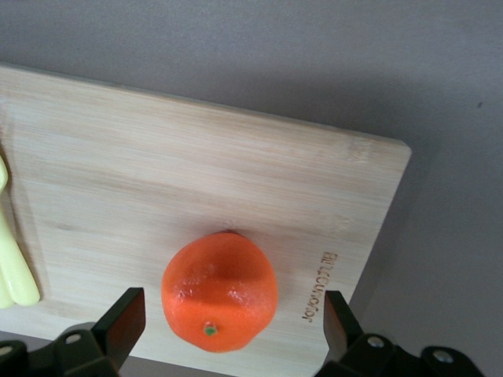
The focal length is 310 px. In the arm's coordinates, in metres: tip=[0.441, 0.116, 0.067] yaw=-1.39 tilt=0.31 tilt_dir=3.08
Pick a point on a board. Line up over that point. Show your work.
Board: at (124, 174)
Where the gripper would land: (237, 290)
Error right in the picture ≈ -0.081 m
Error up in the picture ≈ 0.054 m
Picture right, in the arm's axes = (cos(yaw), sin(yaw)) = (cos(-1.39), sin(-1.39)) = (0.180, -0.984)
Picture up, in the arm's axes = (-sin(yaw), cos(yaw)) = (0.984, 0.180)
Move = error right * picture right + error up * picture up = -0.081 * (0.180, -0.984) + 0.054 * (0.984, 0.180) = (0.039, 0.089) m
Goal = tip + move = (0.441, 0.116) + (0.039, 0.089) = (0.480, 0.205) m
Length of the move = sqrt(0.039^2 + 0.089^2) = 0.097 m
Already lined up (within 0.02 m)? 0.097 >= 0.02, so no
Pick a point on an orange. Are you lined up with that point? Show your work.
Orange: at (218, 287)
Where the gripper would land: (237, 290)
Error right in the picture ≈ -0.011 m
Error up in the picture ≈ 0.001 m
Picture right, in the arm's axes = (cos(yaw), sin(yaw)) = (cos(-1.39), sin(-1.39)) = (0.180, -0.984)
Picture up, in the arm's axes = (-sin(yaw), cos(yaw)) = (0.984, 0.180)
Move = error right * picture right + error up * picture up = -0.011 * (0.180, -0.984) + 0.001 * (0.984, 0.180) = (-0.001, 0.011) m
Goal = tip + move = (0.441, 0.116) + (-0.001, 0.011) = (0.440, 0.127) m
Length of the move = sqrt((-0.001)^2 + 0.011^2) = 0.011 m
Lined up (within 0.02 m)? 0.011 < 0.02, so yes
